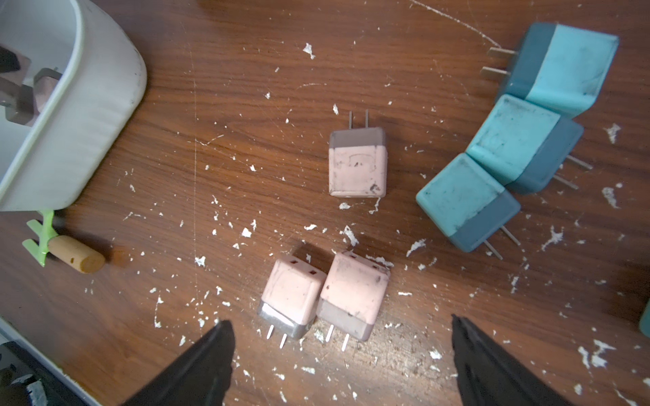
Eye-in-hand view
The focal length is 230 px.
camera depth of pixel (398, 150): 18.0 centimeters
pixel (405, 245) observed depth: 17.4 centimeters
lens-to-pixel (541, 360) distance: 14.6 centimeters
